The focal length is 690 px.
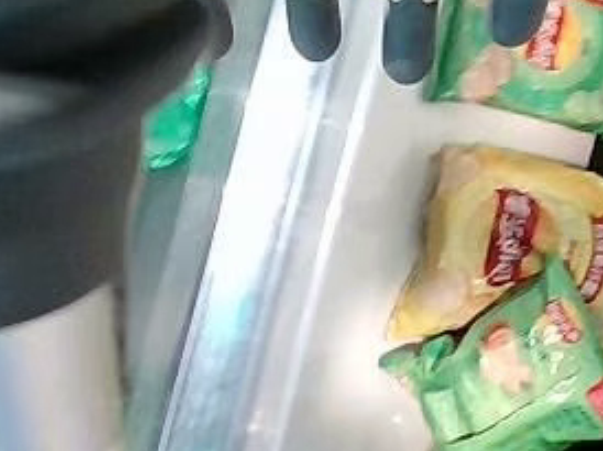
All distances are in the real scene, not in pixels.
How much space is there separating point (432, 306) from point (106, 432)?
46.4cm

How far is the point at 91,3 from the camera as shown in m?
0.054

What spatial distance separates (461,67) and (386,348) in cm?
22.8

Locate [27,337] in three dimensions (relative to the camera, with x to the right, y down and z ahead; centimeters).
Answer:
(-2.7, 1.1, 6.8)

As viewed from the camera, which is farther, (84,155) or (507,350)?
(507,350)

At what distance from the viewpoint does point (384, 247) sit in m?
0.547

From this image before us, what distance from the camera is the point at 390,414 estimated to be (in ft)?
1.887

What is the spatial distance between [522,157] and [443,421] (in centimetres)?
20.9

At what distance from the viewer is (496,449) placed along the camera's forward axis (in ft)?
1.710

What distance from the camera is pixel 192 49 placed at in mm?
68

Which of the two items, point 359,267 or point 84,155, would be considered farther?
point 359,267

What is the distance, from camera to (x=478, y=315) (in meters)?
0.523

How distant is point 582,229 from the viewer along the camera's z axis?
0.513m

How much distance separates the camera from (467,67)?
0.532 m

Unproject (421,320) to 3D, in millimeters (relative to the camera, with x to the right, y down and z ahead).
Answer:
(92, 72, 533)

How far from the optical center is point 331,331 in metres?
0.545

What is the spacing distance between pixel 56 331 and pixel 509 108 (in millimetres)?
543

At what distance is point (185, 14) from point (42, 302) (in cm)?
3.1

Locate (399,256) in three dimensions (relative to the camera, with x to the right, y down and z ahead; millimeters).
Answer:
(78, 24, 553)
